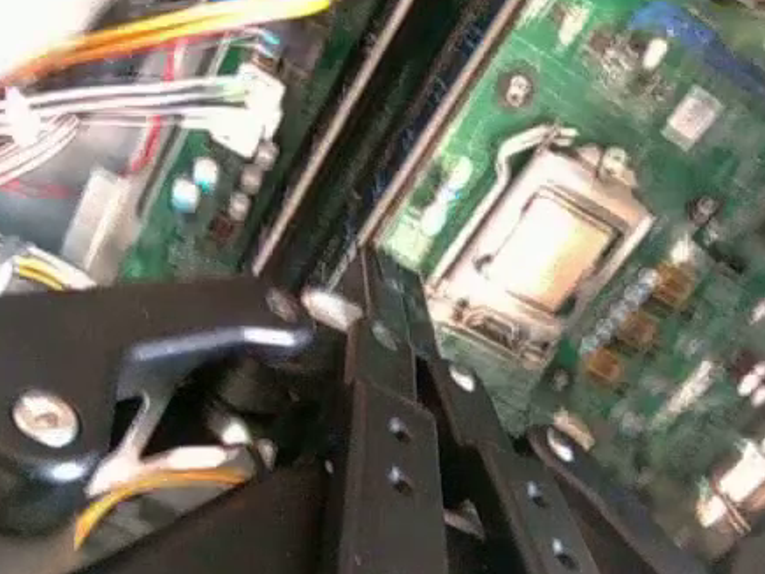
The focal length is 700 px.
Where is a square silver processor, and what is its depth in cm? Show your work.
Position in the image: (546, 243)
Opposite edges: (473, 332), (598, 176)
Size in the image = sqrt((598 - 473)^2 + (332 - 176)^2) = 200 px
Physical size: about 6.5 cm
Depth = focal length * physical size / size in the image = 700 * 6.5 / 200 = 22.8 cm
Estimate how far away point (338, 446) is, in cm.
9.2
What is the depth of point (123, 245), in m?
0.237
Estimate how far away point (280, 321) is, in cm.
11.4
